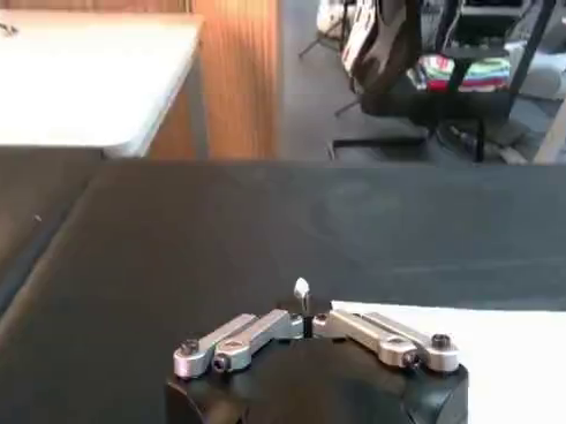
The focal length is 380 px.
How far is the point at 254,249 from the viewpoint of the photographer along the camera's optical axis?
289 mm

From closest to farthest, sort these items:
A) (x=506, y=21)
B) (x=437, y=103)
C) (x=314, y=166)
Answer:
(x=314, y=166), (x=437, y=103), (x=506, y=21)

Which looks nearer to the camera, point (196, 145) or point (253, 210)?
point (253, 210)

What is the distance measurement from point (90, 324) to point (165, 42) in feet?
2.00

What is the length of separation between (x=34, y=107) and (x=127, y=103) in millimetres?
115

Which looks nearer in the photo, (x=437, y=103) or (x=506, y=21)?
(x=437, y=103)

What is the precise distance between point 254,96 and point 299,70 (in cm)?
210.9

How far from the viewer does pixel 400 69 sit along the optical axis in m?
1.29

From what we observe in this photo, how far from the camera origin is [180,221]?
1.022 ft

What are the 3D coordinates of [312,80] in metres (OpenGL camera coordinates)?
(0.214, 0.939, -2.702)

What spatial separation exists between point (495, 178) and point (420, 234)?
0.13m

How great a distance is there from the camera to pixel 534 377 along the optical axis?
215 mm

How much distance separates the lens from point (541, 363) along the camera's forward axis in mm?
222

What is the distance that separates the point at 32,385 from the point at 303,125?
2068mm

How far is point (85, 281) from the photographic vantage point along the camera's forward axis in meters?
0.26

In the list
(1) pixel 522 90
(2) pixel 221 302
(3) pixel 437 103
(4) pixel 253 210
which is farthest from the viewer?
(1) pixel 522 90

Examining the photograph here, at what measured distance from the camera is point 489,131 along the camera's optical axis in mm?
2029

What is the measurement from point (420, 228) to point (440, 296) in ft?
0.23

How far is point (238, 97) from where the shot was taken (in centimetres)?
94.4

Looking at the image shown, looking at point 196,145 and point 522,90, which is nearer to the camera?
point 196,145

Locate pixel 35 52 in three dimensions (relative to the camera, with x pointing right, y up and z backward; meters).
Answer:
(-0.424, 0.273, -0.649)

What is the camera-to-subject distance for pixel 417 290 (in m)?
0.26

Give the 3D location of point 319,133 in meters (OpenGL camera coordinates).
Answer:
(0.204, 0.435, -2.096)
